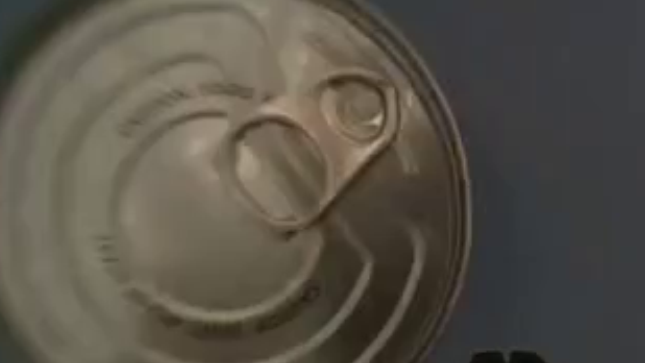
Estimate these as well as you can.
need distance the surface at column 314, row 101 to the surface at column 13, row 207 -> roughly 67 mm
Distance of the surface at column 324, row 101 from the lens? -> roughly 148 mm
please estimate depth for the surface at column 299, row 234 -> roughly 147 mm
